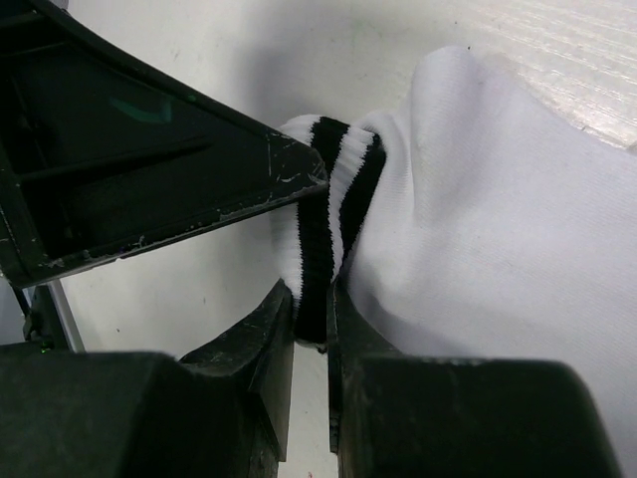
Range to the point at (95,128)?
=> ~10.9 centimetres
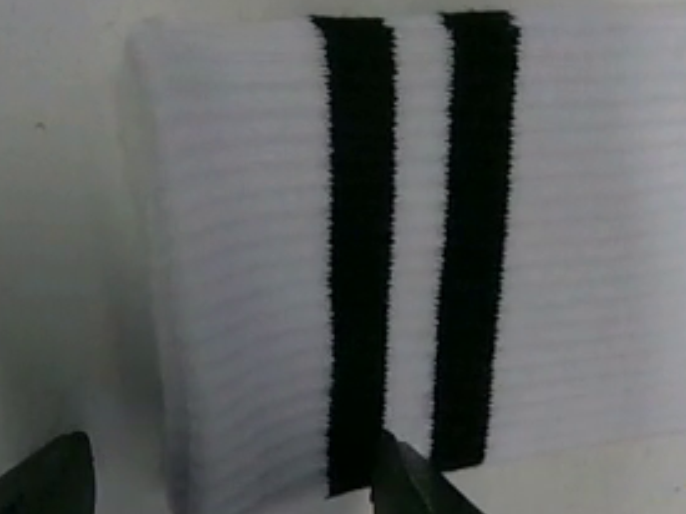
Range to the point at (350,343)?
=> ~15.3 centimetres
